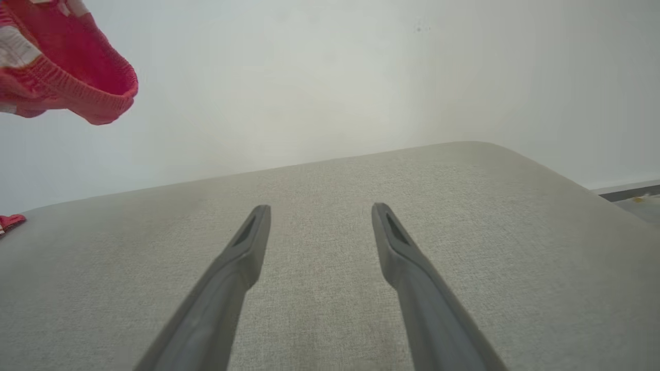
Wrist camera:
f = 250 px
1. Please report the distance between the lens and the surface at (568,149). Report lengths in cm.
67.7 cm
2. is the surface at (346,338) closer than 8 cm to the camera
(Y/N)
N
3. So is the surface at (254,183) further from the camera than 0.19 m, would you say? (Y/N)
Y
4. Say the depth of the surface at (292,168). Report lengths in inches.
18.6 in
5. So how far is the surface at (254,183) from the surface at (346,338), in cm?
30.6 cm
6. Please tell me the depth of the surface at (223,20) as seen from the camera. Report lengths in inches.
20.0 in
